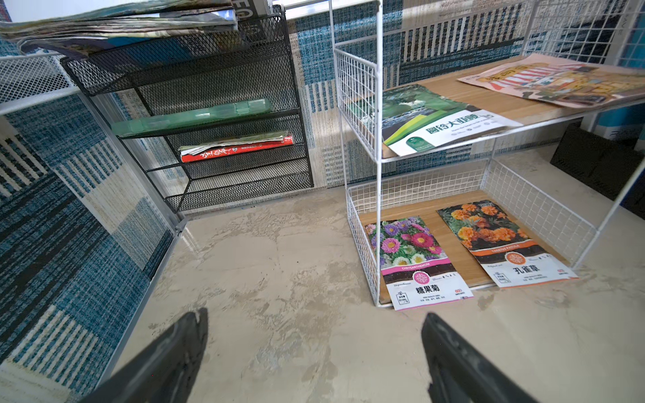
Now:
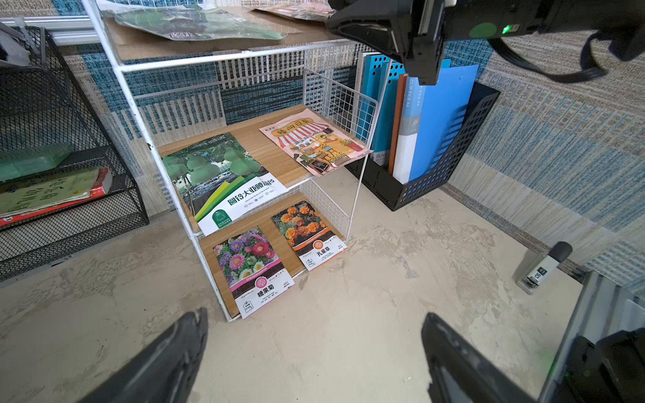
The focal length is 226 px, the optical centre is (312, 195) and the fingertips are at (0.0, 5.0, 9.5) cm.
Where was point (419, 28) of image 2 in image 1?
out of view
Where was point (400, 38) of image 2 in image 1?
out of view
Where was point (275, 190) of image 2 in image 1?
[500, 122]
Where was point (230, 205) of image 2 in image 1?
[430, 134]
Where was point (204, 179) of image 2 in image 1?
[392, 114]
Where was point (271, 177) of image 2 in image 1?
[488, 113]
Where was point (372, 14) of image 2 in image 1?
out of view
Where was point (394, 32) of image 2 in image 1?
out of view
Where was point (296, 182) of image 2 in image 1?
[533, 120]
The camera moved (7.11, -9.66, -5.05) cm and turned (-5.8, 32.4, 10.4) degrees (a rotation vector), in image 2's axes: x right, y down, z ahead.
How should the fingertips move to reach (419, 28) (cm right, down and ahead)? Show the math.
In image 1: out of view, so can't triangulate
Estimated depth ≈ 14.8 cm
Right of the camera ≈ 7.1 cm
Down from the camera ≈ -10.3 cm
Offset = (right, down, depth) - fingertips = (7.1, -10.3, 14.8) - (0.0, 5.0, 9.5) = (7.1, -15.3, 5.3) cm
Would the fingertips close on that exact spot? no
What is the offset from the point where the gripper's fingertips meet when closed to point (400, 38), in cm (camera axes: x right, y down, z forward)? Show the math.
In image 1: out of view, so can't triangulate
Estimated depth ≈ 16.1 cm
Right of the camera ≈ 6.3 cm
Down from the camera ≈ -10.5 cm
Offset = (right, down, depth) - fingertips = (6.3, -10.5, 16.1) - (0.0, 5.0, 9.5) = (6.3, -15.5, 6.6) cm
Would the fingertips close on that exact spot? no
